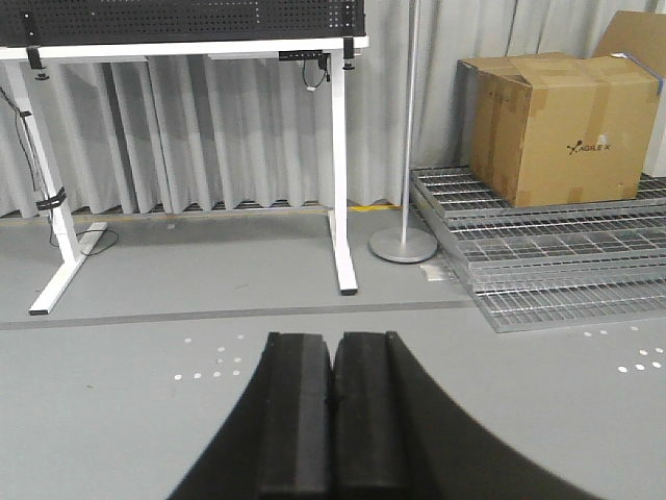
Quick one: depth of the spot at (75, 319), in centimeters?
Somewhere near 172.0 centimeters.
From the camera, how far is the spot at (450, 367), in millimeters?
Looks like 1463 millimeters.
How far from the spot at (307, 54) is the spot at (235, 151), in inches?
Best guess: 36.8 inches.
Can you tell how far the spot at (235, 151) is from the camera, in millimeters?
Depth: 2334 millimeters.
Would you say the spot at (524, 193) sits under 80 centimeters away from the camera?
no
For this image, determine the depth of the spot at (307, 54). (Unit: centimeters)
Approximately 148.7 centimeters.
